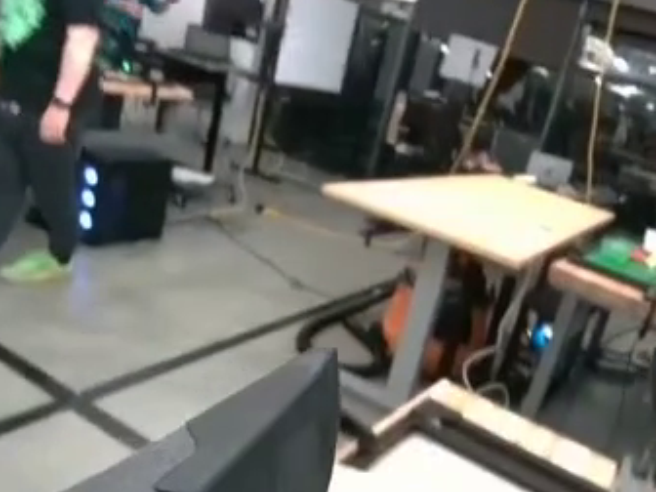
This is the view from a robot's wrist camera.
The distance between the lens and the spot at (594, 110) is 421 cm.
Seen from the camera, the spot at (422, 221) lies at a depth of 225 cm.
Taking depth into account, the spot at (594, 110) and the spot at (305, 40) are 202 cm apart.
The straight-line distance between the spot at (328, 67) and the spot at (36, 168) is 192 cm.
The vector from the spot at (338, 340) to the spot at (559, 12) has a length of 284 cm.
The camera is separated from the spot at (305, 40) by 390 cm.
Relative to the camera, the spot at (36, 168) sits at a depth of 276 cm.
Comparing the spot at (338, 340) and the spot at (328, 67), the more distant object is the spot at (328, 67).
